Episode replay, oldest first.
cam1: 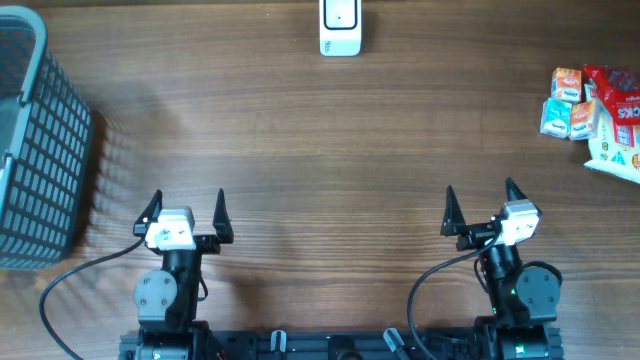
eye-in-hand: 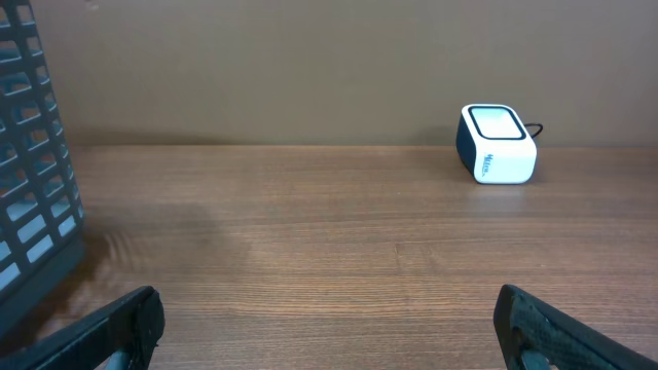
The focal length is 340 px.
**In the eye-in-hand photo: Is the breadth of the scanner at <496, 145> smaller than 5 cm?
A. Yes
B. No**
B

